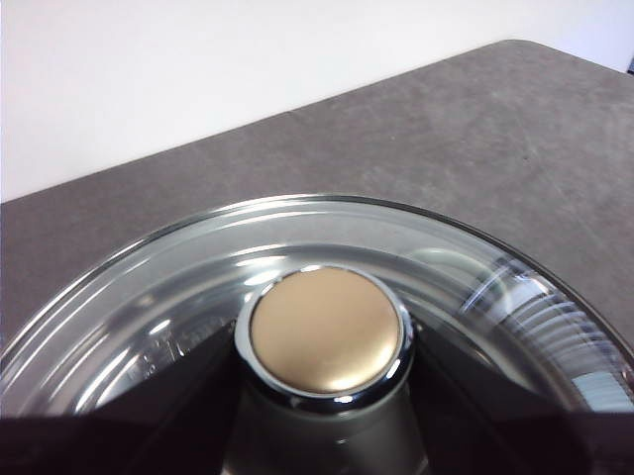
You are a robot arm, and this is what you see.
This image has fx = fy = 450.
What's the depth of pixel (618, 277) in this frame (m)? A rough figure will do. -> It's 0.43 meters away.
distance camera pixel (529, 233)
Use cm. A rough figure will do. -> About 48 centimeters.
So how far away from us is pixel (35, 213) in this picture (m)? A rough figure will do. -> It's roughly 0.51 meters from the lens.
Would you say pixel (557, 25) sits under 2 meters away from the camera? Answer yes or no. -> yes
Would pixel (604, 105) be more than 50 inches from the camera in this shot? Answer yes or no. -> no
